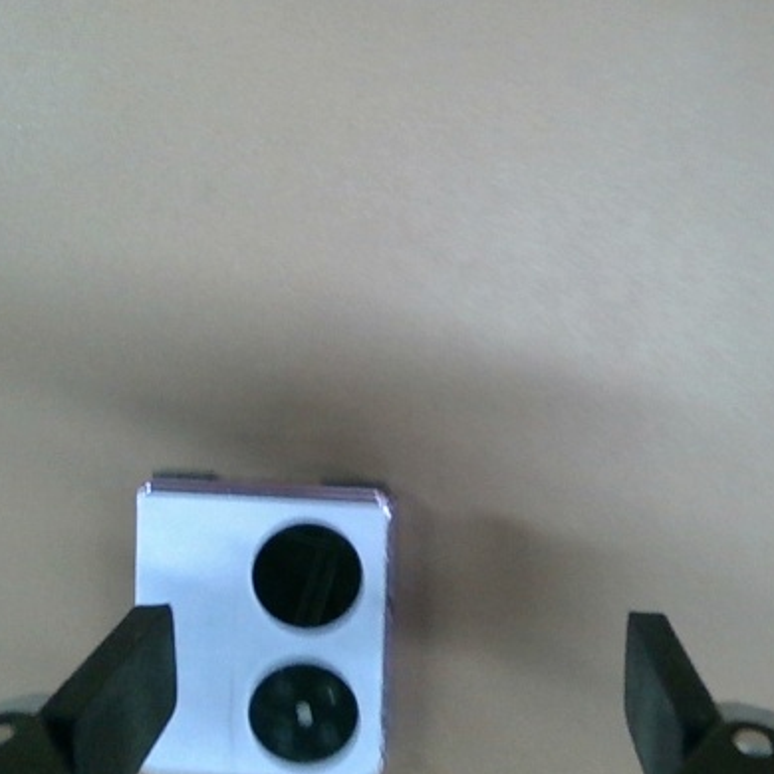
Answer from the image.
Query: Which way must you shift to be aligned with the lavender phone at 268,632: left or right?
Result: Left
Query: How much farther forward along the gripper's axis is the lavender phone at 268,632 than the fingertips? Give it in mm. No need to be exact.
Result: 53 mm
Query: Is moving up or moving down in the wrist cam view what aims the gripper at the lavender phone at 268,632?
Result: Down
